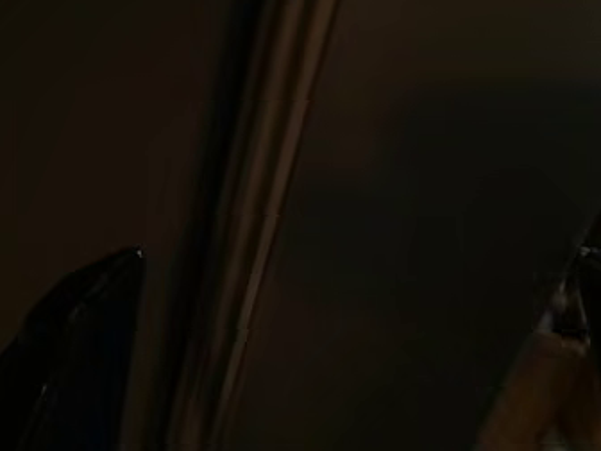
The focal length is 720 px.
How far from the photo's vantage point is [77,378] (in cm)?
8.6

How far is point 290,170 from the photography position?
12.2 cm

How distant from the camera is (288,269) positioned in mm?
124

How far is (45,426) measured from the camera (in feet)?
0.25

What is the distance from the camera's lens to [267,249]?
124 millimetres

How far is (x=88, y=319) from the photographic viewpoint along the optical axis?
0.289 feet

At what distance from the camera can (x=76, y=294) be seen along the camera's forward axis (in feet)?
0.27
